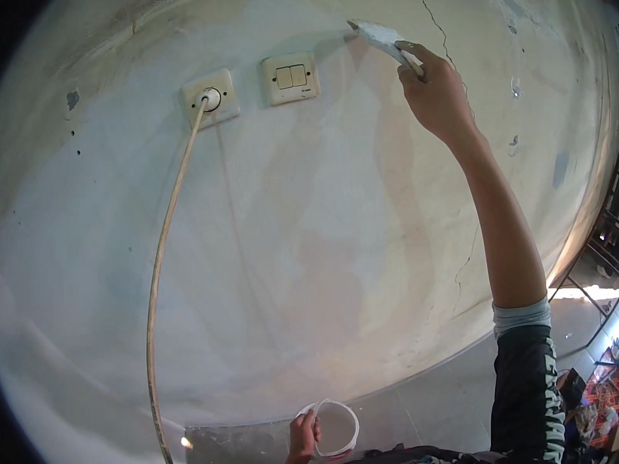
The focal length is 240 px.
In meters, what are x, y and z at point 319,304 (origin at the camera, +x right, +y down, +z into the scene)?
(0.024, 0.184, 0.584)

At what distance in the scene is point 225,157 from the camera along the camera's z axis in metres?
0.36

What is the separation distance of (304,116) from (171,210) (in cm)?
25.3

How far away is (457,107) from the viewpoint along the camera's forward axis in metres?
0.18

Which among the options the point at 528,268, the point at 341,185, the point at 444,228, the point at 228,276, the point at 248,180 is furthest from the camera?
the point at 444,228

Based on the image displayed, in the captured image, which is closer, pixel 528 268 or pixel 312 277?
pixel 528 268

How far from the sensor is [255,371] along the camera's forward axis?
728mm

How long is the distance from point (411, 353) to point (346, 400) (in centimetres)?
51.3

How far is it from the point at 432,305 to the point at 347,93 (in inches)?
28.64

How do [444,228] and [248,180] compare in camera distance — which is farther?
[444,228]

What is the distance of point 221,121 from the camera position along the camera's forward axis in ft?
1.06

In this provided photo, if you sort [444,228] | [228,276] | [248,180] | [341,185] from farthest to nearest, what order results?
[444,228]
[228,276]
[341,185]
[248,180]

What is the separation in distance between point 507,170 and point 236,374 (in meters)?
1.11

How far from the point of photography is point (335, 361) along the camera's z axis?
76.5cm

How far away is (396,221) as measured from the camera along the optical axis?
19.50 inches

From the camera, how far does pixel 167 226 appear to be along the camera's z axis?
0.19 m

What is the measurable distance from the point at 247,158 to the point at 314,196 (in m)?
0.14

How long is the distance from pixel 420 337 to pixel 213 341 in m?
0.81

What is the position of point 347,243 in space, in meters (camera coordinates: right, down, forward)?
(0.079, 0.025, 0.498)

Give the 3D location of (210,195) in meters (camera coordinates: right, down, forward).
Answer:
(-0.171, -0.062, 0.384)

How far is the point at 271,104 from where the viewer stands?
0.32 meters

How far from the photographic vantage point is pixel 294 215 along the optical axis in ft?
1.45

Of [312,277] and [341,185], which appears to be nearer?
[341,185]
